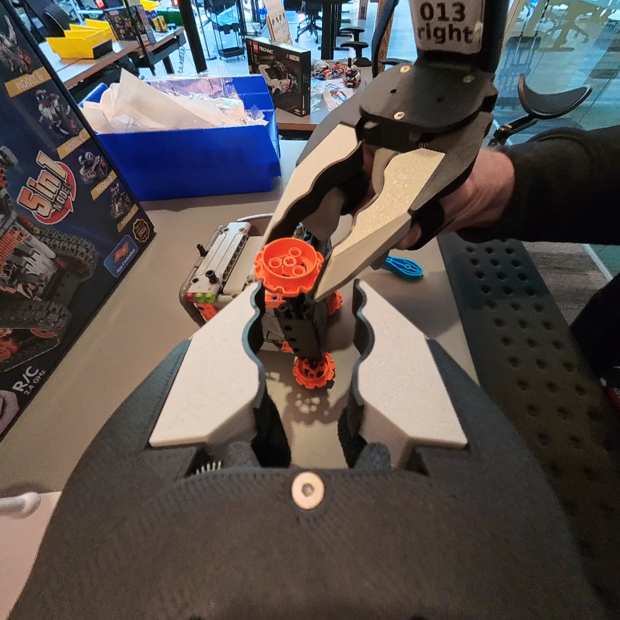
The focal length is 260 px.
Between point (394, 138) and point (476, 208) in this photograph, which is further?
point (476, 208)

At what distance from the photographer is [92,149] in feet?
0.903

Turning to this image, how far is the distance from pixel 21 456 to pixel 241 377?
0.283m

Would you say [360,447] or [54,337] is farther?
[54,337]

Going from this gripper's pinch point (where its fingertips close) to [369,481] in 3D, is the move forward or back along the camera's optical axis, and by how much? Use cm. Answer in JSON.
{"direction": "back", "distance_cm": 10.1}

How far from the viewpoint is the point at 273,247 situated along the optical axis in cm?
14.7

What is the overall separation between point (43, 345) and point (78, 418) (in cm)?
8.0

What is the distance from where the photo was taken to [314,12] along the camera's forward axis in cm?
368.8

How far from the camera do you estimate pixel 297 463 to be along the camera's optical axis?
21.5 centimetres

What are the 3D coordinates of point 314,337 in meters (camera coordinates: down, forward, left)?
(0.020, 0.190, -0.003)

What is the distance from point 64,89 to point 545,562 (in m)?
0.420

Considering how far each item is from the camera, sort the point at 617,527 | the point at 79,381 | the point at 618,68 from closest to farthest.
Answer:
the point at 617,527 < the point at 79,381 < the point at 618,68

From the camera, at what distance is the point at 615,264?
1.653 m

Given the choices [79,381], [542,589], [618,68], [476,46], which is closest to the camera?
[542,589]

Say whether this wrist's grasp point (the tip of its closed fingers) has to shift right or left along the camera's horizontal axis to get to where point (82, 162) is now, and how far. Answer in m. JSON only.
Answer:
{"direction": "left", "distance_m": 0.232}

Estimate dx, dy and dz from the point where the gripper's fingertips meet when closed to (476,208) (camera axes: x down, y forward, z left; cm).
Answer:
(-6.0, 4.2, -12.4)

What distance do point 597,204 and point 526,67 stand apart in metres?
4.415

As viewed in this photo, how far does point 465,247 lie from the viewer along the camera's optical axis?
0.329 metres

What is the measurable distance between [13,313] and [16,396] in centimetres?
7.6

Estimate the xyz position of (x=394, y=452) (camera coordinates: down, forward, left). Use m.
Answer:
(0.036, 0.065, -0.021)

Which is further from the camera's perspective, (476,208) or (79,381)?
(79,381)

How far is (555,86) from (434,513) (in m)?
4.555

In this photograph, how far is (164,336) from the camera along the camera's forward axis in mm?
283

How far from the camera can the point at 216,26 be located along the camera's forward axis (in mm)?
3855

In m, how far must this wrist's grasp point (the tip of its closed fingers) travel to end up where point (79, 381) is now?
0.263

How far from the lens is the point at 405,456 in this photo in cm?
6.3

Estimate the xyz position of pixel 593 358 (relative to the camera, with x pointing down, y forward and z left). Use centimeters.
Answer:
(4.6, 24.6, -26.7)
